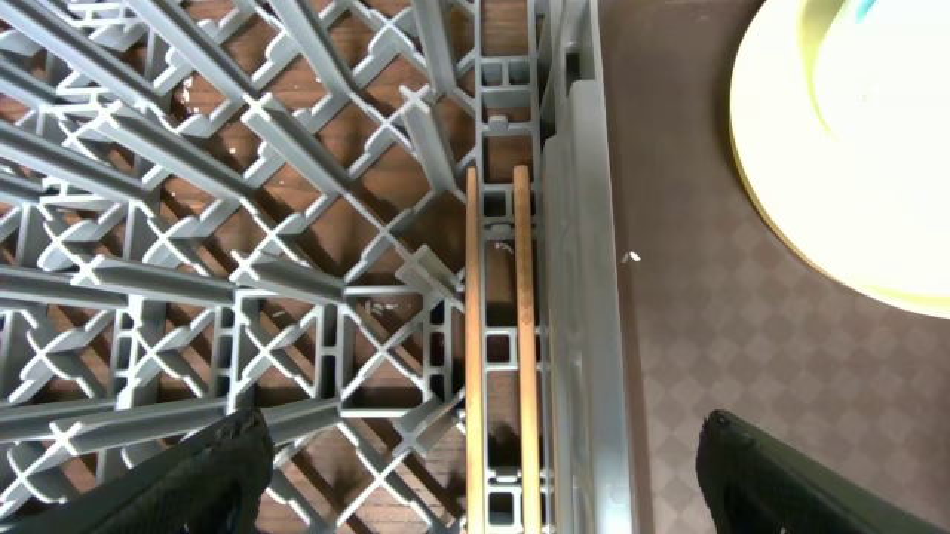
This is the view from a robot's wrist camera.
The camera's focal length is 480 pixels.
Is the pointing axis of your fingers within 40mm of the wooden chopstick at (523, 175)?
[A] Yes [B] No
A
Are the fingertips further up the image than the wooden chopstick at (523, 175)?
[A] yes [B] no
B
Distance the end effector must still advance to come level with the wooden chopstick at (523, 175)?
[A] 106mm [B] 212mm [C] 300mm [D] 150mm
D
